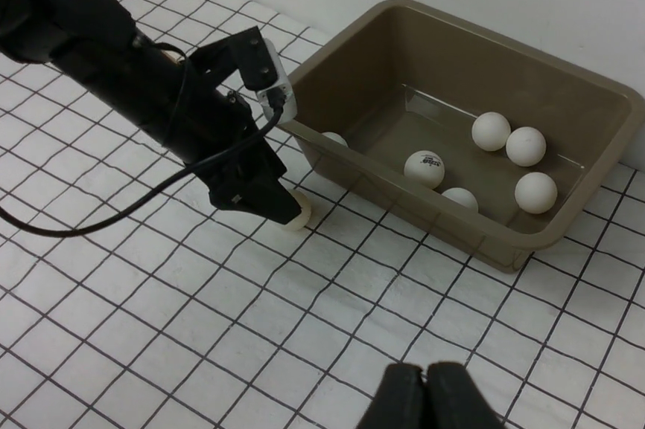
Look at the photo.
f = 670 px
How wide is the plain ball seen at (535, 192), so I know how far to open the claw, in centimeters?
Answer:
4.0
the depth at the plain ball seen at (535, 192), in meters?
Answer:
0.642
